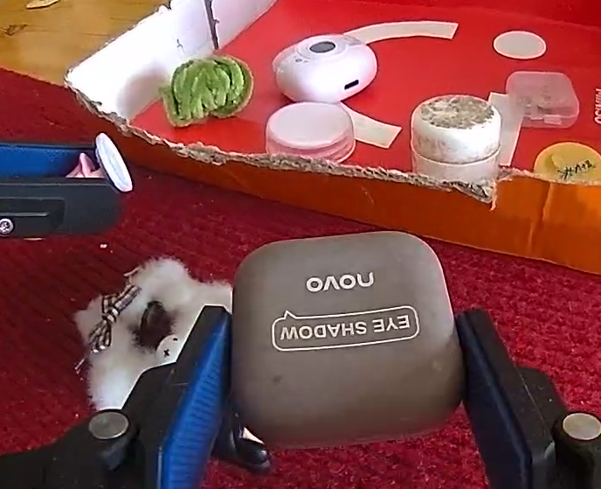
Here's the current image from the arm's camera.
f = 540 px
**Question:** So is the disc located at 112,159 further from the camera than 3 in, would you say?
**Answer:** yes

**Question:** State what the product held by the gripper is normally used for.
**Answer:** coloring the eyelids as makeup

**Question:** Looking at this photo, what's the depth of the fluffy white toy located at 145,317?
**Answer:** From the look of it, the fluffy white toy located at 145,317 is 7.1 in from the camera.

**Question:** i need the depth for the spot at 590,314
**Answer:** From the lens, the spot at 590,314 is about 6.5 in away.

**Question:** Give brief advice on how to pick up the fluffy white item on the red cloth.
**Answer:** grip it gently, since it is soft

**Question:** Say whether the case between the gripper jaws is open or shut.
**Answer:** shut

